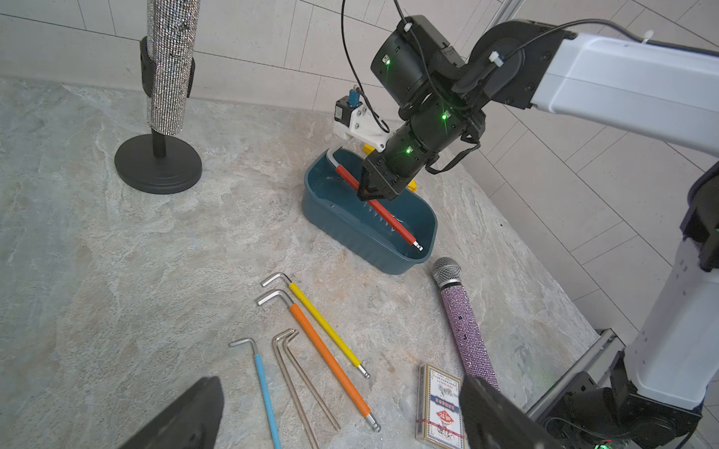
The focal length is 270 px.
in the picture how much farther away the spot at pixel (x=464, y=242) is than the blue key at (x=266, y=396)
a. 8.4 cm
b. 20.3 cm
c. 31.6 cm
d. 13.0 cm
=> c
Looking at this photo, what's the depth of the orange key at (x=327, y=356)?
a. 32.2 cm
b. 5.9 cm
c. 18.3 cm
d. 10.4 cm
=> a
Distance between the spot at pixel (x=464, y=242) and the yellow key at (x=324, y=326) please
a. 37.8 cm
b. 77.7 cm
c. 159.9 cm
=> a
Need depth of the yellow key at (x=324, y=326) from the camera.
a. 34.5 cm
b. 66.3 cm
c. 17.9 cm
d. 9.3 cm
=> a
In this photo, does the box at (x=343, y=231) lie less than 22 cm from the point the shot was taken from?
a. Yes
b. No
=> b
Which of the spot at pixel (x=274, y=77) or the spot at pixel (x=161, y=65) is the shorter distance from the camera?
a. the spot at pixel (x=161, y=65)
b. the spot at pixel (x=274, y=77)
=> a
